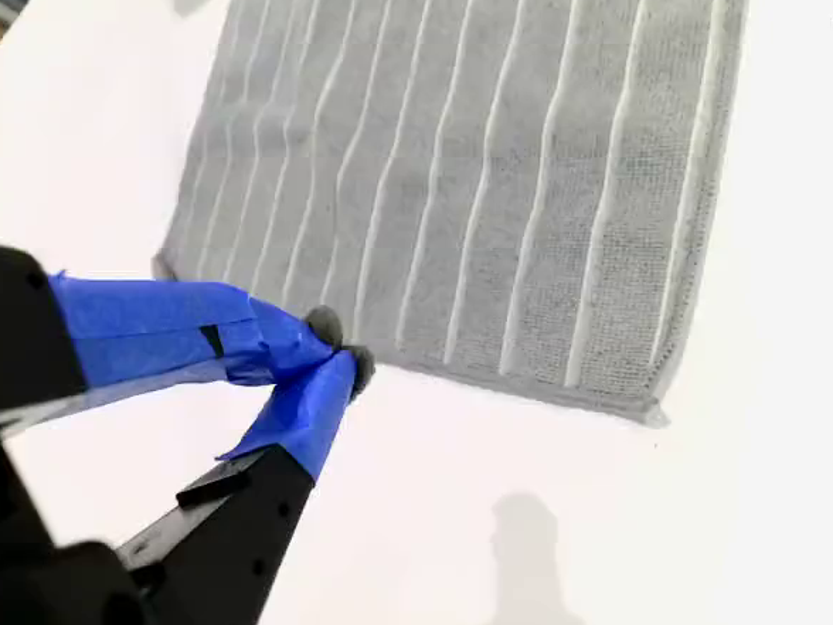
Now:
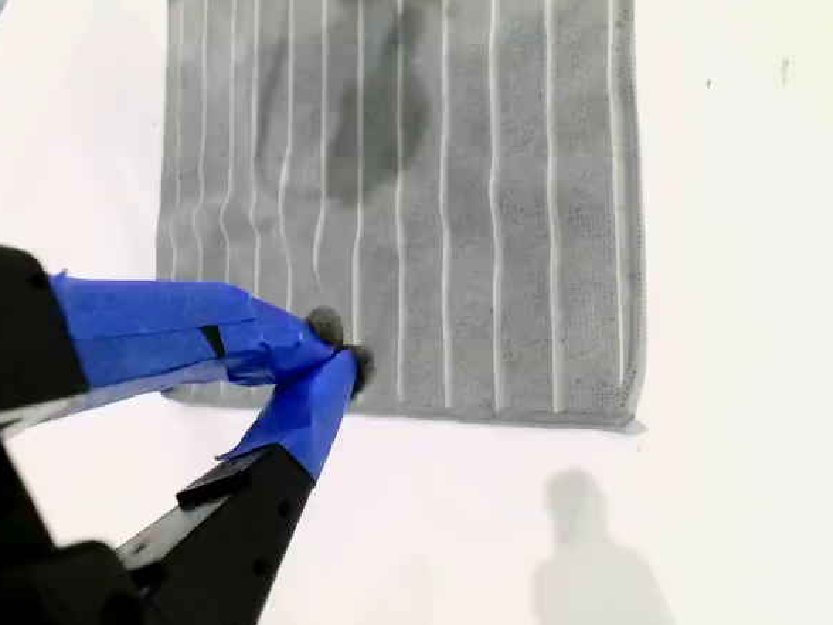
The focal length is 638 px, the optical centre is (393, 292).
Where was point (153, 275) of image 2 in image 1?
[181, 179]
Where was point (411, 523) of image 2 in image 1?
[379, 481]
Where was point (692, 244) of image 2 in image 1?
[775, 212]
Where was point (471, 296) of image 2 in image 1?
[497, 240]
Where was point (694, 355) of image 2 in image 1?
[750, 345]
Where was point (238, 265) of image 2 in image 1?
[263, 177]
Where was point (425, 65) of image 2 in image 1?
out of view
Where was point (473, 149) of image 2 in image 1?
[537, 74]
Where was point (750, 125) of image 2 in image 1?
out of view
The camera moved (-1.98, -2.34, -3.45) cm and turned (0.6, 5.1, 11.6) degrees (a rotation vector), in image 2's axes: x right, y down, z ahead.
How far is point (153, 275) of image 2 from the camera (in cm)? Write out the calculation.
Same point in image 1: (181, 179)
Lens distortion: small
With the camera's turn undone = (181, 179) rotated by (-0.6, -5.1, -11.6) degrees = (98, 234)
Shift in x = 98 − 153 = -55 px
Pixels from centre = 98 − 393 = -295 px
Depth = (focal length × move right − pixels from centre × move ahead) / shift = (638 × (-1.98) − (-295) × (-3.45)) / (-55) = (-1263.24 − 1017.75) / (-55) = -2280.99 / (-55) = 41.5 cm
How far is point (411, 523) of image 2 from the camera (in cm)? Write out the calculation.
Same point in image 1: (379, 481)
Lens distortion: small
With the camera's turn undone = (379, 481) rotated by (-0.6, -5.1, -11.6) degrees = (362, 494)
Shift in x = 362 − 411 = -49 px
Pixels from centre = 362 − 393 = -31 px
Depth = (focal length × move right − pixels from centre × move ahead) / shift = (638 × (-1.98) − (-31) × (-3.45)) / (-49) = (-1263.24 − 106.95) / (-49) = -1370.19 / (-49) = 28.0 cm
